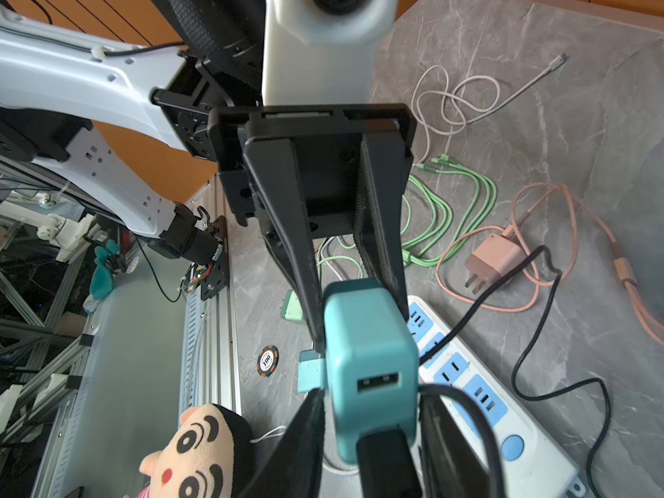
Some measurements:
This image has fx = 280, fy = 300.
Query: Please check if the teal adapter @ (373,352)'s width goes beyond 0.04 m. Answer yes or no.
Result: no
